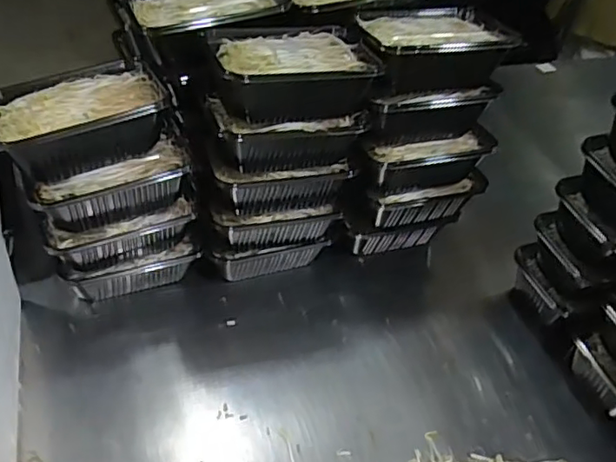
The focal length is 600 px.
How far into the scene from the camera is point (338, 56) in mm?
643

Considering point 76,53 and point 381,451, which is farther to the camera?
point 76,53

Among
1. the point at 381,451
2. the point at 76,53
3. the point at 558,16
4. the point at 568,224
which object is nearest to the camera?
the point at 381,451

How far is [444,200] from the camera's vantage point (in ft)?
2.717

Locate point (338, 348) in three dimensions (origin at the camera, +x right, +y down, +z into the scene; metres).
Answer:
(0.037, 0.146, 0.753)

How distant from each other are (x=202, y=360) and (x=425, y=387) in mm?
268

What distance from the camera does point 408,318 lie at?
810 mm

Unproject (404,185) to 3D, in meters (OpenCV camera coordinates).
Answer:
(0.121, -0.058, 0.774)

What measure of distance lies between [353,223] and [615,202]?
0.997ft

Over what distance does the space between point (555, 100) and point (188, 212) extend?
3.937 feet

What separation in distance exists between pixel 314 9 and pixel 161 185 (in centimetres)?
27.3

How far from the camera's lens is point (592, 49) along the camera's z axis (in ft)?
5.475

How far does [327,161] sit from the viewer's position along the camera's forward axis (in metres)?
0.699

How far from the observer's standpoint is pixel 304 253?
80.7 centimetres

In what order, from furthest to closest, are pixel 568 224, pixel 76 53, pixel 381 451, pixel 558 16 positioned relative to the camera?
1. pixel 76 53
2. pixel 558 16
3. pixel 568 224
4. pixel 381 451

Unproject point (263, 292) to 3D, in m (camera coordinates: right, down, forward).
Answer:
(-0.060, 0.082, 0.805)

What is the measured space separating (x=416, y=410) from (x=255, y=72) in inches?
16.56

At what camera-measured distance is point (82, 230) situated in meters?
0.644

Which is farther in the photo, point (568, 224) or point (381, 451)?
point (568, 224)

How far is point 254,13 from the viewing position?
27.10 inches

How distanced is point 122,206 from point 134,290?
0.480ft

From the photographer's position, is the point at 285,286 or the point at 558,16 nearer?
the point at 285,286

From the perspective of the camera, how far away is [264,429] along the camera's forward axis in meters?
0.657
